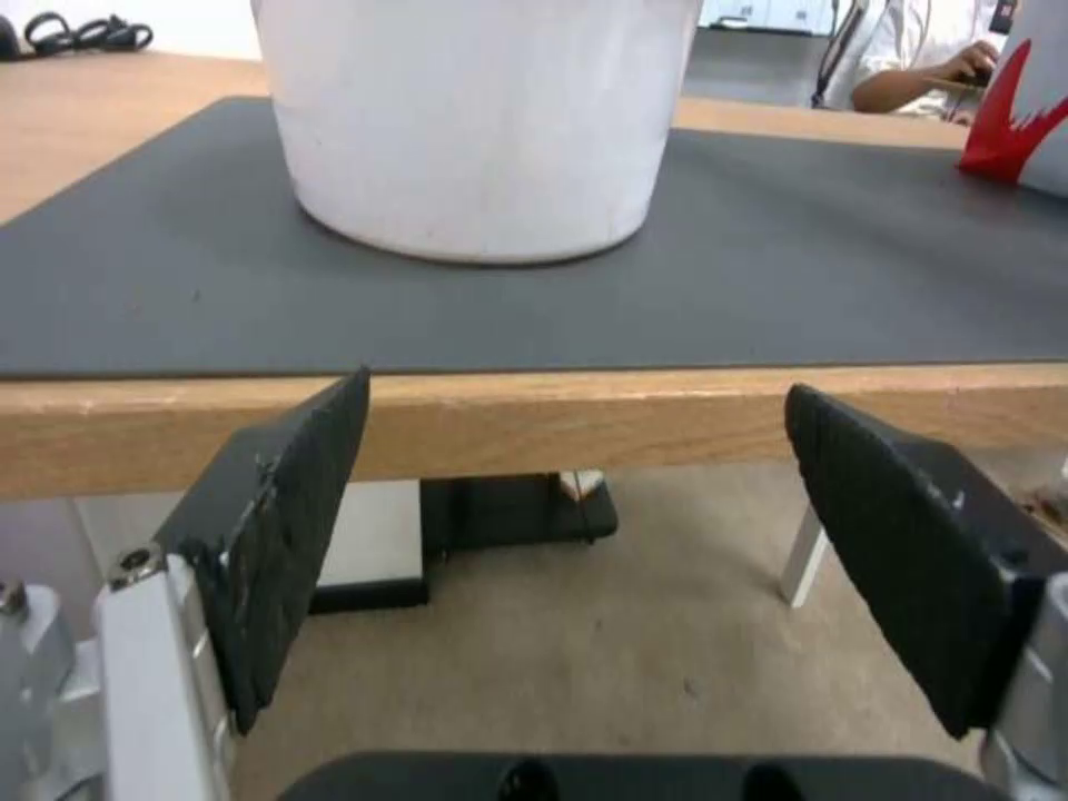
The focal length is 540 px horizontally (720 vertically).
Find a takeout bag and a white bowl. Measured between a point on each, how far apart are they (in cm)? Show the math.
Takeout bag: pixel (1018, 140), depth: about 48.2 cm
White bowl: pixel (462, 129), depth: about 21.4 cm
Offset in the image plane: about 47.8 cm
Depth offset = 48.2 - 21.4 = 26.8 cm
Total distance = sqrt(offset in the image plane^2 + depth offset^2) = sqrt(47.8^2 + 26.8^2) = 54.8 cm
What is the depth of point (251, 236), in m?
0.251
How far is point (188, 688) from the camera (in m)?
0.065
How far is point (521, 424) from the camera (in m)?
0.188
